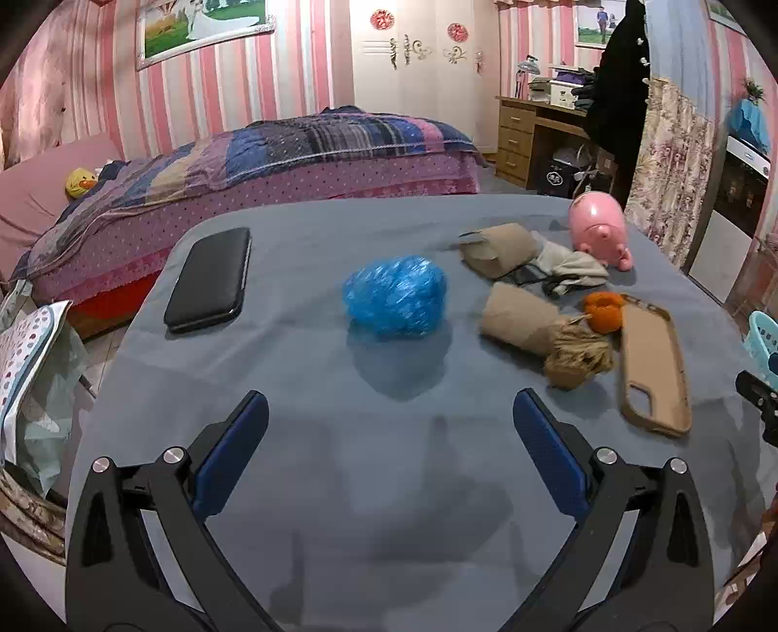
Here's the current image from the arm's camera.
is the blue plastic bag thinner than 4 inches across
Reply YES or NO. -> YES
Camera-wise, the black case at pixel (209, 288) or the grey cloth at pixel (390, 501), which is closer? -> The grey cloth is nearer the lens.
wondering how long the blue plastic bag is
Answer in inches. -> It's about 3 inches long.
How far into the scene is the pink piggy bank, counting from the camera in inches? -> Approximately 10 inches.
